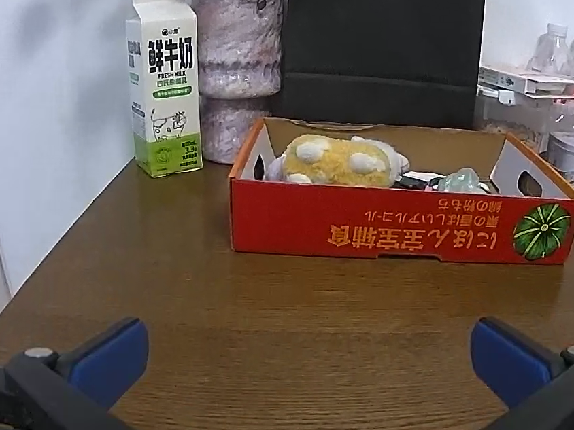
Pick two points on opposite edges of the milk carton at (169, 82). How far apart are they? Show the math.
Physical size ≈ 8.5 cm
Edges: (130, 84), (198, 81)
Size in pixels = √((198 − 130)² + (84 − 81)²) = 68 px
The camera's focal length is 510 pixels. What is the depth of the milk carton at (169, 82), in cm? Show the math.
Depth = focal length × physical size / size in pixels = 510 × 8.5 / 68 = 63.8 cm
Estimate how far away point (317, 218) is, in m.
0.439
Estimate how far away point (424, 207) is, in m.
0.431
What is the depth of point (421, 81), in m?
0.636
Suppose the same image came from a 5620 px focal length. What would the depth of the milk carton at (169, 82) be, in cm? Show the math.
Depth = focal length × physical size / size in pixels = 5620 × 8.5 / 68 = 702.5 cm
